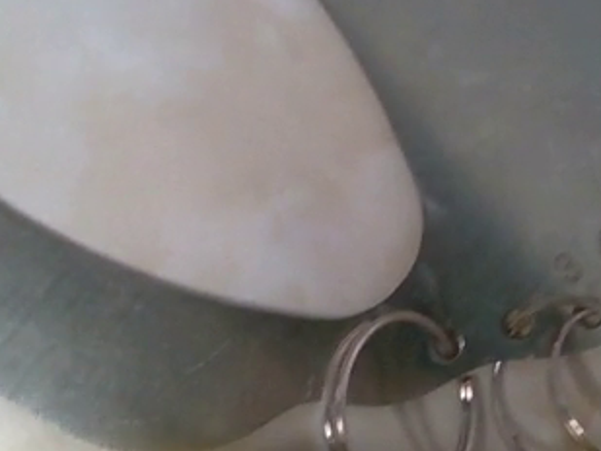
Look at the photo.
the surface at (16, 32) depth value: 10.5 cm.
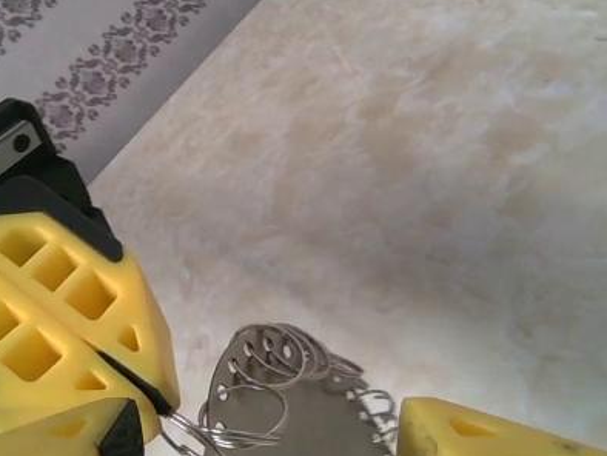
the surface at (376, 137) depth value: 48.4 cm.
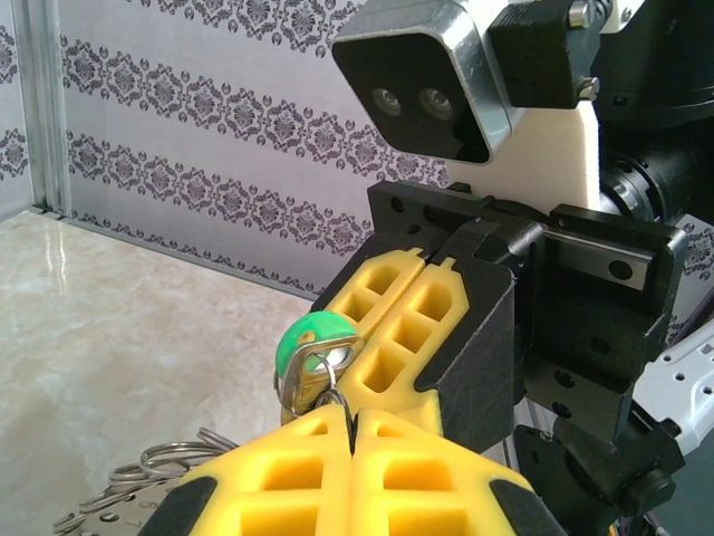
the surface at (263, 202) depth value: 67.1 cm.
